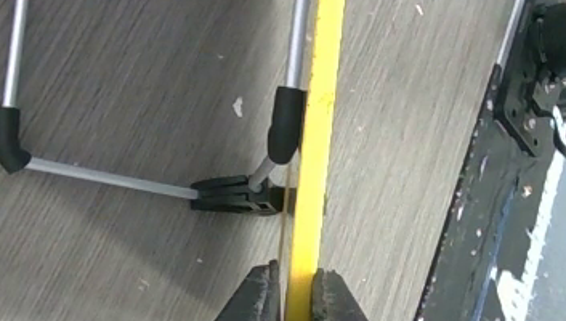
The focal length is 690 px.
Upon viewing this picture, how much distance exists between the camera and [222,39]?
363mm

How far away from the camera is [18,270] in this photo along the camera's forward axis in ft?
0.917

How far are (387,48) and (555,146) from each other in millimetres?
236

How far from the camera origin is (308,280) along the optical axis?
5.44 inches

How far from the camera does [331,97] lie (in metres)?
0.148

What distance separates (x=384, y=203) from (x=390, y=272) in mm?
45

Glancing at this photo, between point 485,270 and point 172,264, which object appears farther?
point 485,270

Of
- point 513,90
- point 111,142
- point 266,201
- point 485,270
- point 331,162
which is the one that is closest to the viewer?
point 111,142

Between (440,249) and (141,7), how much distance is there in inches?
10.60

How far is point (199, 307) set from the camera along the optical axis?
0.339 m

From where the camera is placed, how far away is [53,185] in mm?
294

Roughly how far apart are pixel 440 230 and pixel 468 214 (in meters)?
0.038

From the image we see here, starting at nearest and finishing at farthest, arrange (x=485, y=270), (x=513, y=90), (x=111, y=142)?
1. (x=111, y=142)
2. (x=485, y=270)
3. (x=513, y=90)

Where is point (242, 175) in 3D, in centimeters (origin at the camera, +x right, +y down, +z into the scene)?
(-2.0, 0.8, 35.7)

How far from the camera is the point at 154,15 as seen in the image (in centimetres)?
33.5

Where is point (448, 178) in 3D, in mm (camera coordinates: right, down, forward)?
(120, 14, 498)

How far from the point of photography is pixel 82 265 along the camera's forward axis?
29.9 centimetres

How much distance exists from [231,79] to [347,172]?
0.102 metres

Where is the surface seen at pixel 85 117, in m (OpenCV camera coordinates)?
(-0.086, -0.018, 0.306)

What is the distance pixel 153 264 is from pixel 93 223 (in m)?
0.036

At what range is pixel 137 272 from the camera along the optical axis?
31.7 cm

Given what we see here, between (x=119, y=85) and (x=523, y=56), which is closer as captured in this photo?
(x=119, y=85)
